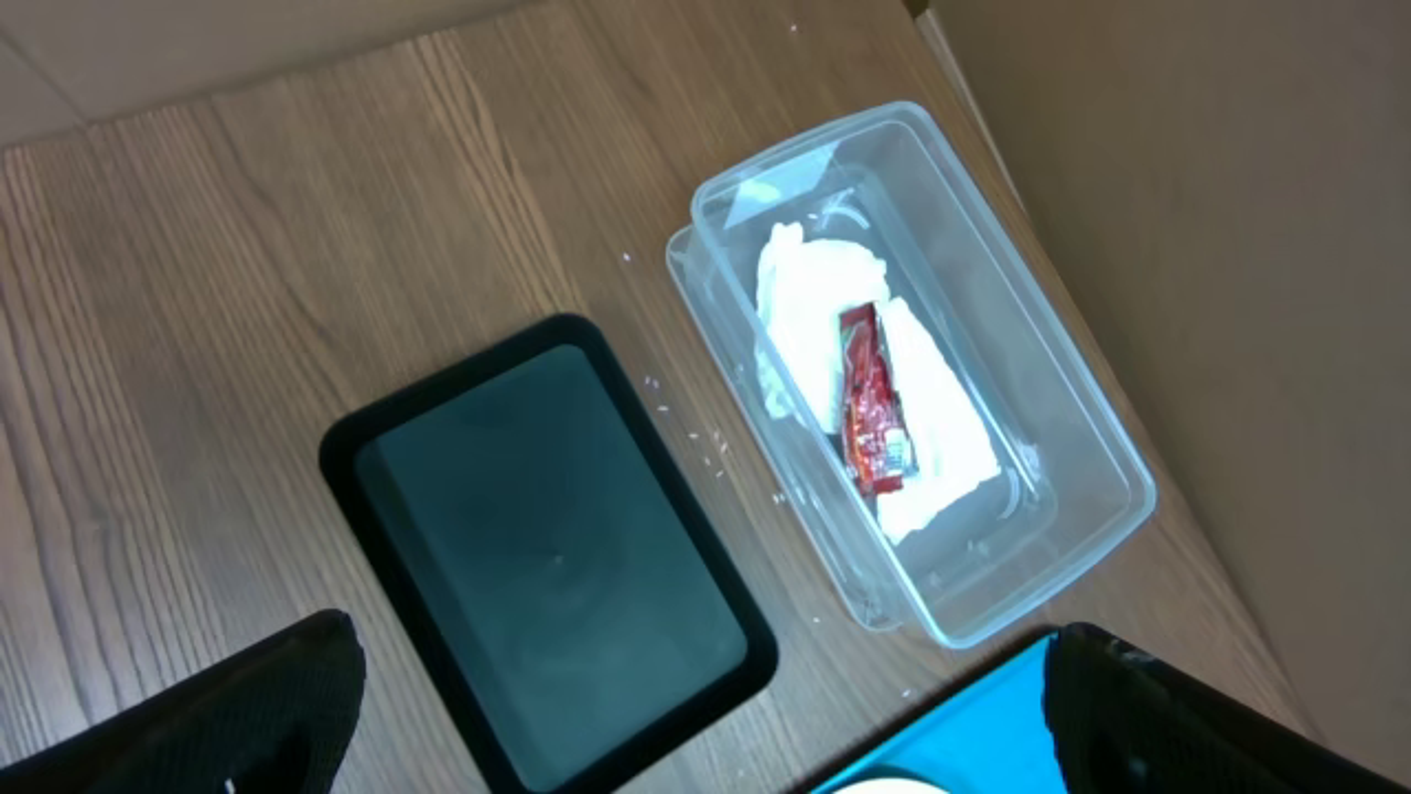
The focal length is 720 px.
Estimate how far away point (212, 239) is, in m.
0.463
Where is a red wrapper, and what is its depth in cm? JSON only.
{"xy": [878, 455], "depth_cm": 49.8}
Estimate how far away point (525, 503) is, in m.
0.468
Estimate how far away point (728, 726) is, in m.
0.470
